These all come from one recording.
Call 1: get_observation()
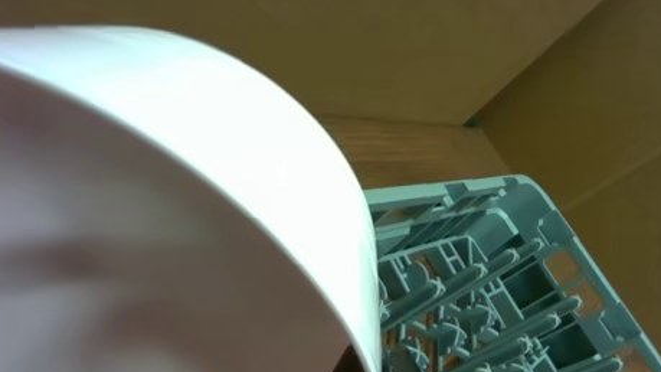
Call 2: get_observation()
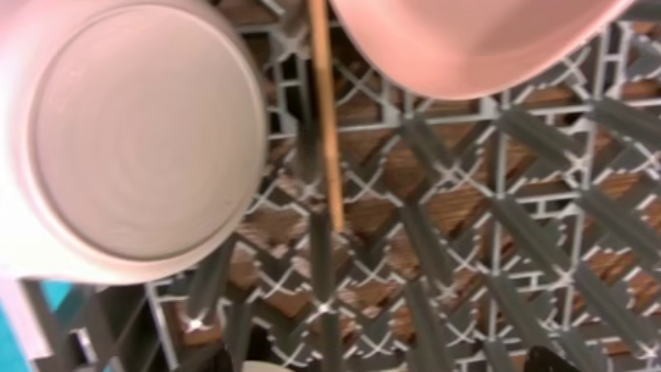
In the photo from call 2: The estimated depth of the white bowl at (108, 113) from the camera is 142 mm.
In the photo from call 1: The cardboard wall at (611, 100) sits 554 mm from the camera.
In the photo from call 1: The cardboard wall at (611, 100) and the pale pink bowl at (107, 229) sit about 600 mm from each other.
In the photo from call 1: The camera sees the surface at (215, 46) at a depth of 322 mm.
